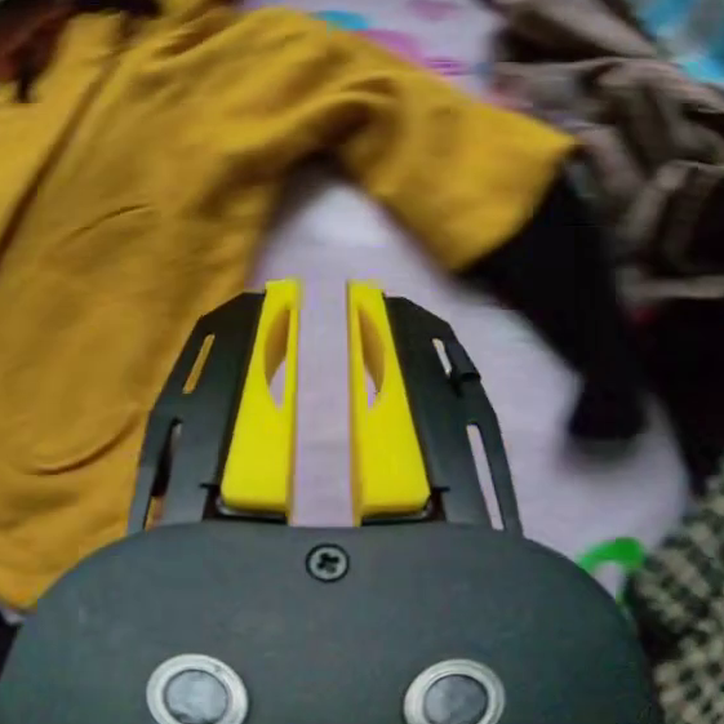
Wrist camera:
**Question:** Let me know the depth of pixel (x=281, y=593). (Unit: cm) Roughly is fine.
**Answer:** 5 cm.

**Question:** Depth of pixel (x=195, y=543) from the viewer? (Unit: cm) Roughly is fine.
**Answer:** 5 cm.

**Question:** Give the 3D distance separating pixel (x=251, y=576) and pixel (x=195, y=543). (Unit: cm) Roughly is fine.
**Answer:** 1 cm.

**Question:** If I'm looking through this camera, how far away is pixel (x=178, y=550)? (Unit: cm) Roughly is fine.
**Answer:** 5 cm.

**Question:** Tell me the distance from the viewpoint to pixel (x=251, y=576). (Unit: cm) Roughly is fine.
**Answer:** 5 cm.

